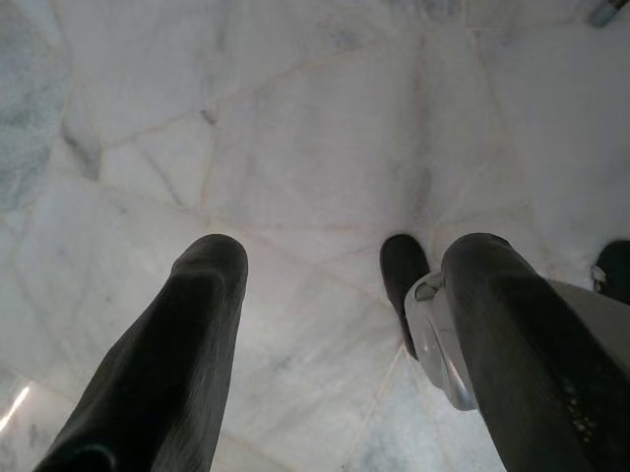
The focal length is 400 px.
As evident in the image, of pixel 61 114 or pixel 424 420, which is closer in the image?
pixel 424 420

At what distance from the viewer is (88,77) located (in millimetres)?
666

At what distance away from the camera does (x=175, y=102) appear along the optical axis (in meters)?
0.646

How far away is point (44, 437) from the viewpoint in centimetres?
70.7

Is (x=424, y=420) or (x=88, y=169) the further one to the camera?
(x=88, y=169)

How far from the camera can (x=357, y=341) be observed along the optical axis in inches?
24.44

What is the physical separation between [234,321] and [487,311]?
0.052 meters

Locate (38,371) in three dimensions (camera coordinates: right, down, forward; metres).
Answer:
(-0.497, 0.242, 0.702)

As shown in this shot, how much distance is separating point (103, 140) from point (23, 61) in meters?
0.204

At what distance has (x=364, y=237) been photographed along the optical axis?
615 mm

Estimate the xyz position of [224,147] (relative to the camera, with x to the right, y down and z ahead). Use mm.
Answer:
(-150, -141, 638)

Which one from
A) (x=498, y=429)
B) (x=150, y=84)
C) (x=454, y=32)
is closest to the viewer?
(x=498, y=429)

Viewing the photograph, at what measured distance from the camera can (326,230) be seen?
0.623 m

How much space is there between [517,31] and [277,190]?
423mm

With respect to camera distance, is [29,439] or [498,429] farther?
[29,439]

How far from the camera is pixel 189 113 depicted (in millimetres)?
643

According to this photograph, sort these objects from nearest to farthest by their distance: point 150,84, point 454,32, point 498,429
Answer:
point 498,429, point 454,32, point 150,84

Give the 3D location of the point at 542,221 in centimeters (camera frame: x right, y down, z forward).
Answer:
(32.8, -1.9, 58.2)

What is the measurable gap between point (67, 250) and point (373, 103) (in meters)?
0.569

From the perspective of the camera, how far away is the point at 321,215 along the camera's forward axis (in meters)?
0.623

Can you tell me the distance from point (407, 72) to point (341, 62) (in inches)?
3.98

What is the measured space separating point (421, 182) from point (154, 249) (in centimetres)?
44.5

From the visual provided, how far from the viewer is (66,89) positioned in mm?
672
